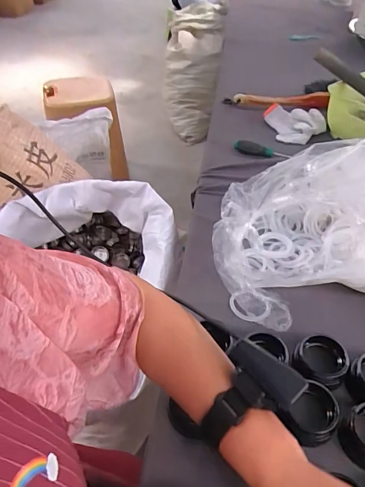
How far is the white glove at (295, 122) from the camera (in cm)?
91.8
